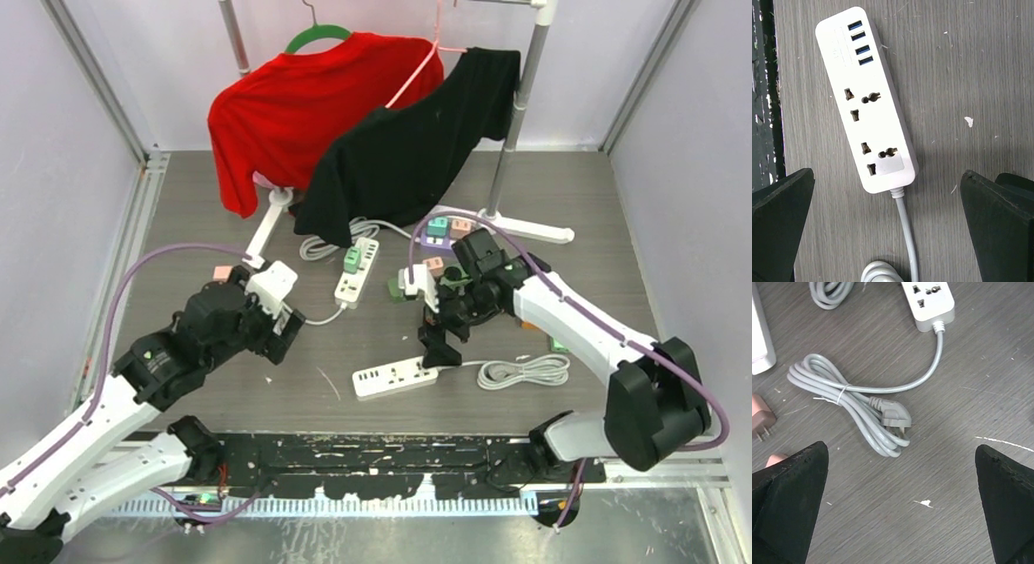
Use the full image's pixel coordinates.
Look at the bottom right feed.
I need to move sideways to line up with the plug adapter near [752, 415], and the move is 7.4 inches left.
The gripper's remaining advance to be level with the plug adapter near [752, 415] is 5.3 inches.
